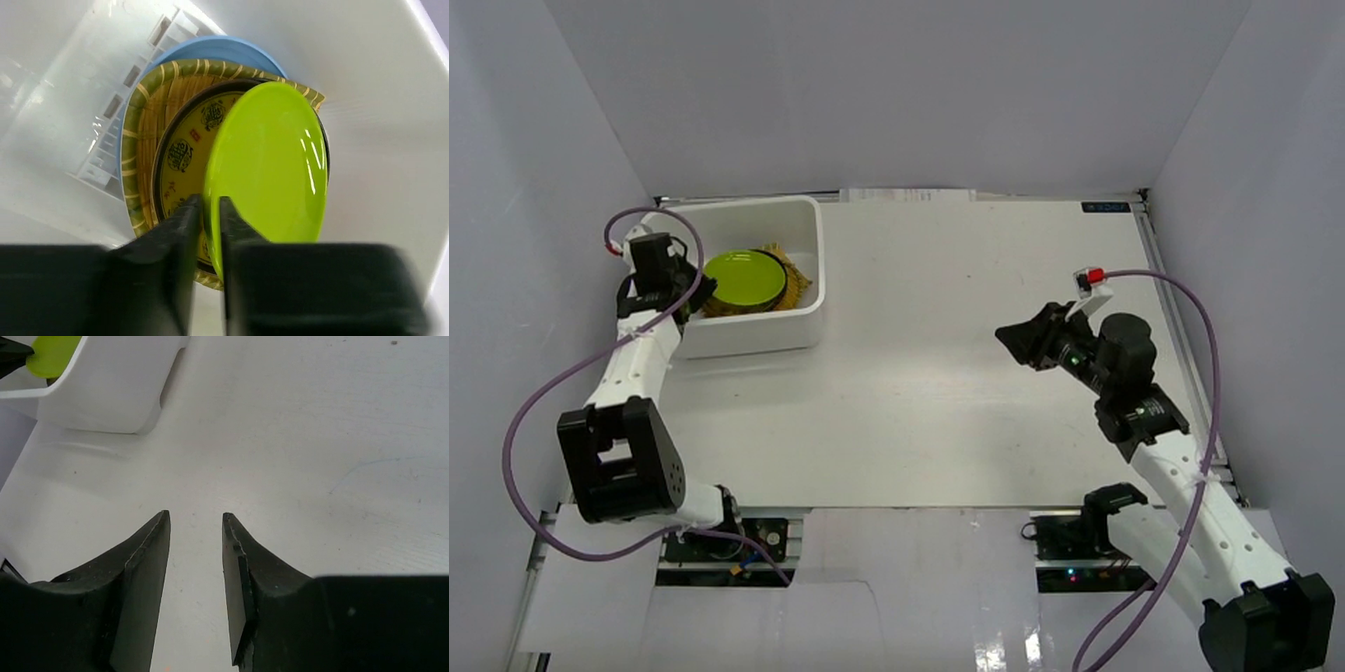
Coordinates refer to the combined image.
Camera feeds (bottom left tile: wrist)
> What direction, left or right, puts the gripper in line with the bin near column 126, row 364?
A) left
B) right
A
> how much further does the gripper need to advance to be level with the bin near column 126, row 364
A) 138 mm
B) 320 mm
C) 210 mm
B
